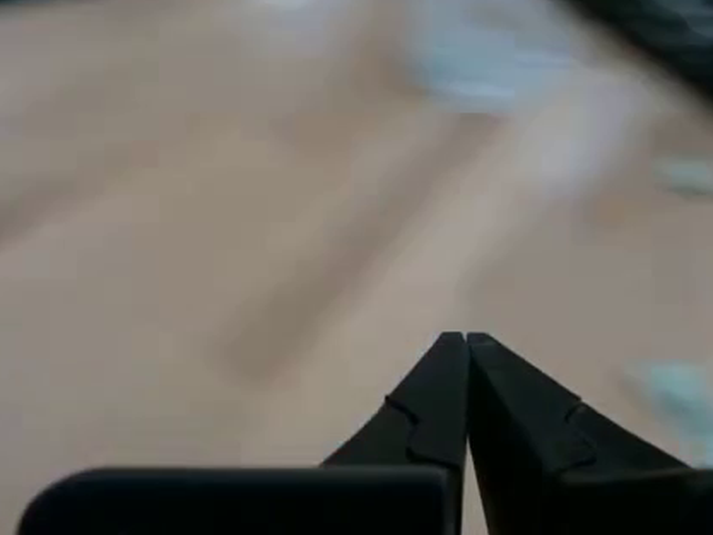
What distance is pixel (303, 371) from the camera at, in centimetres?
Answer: Its depth is about 19 cm.
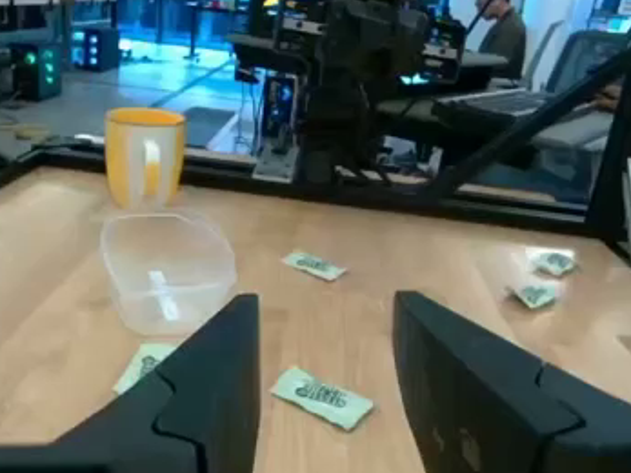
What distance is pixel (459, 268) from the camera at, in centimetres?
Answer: Its depth is about 61 cm.
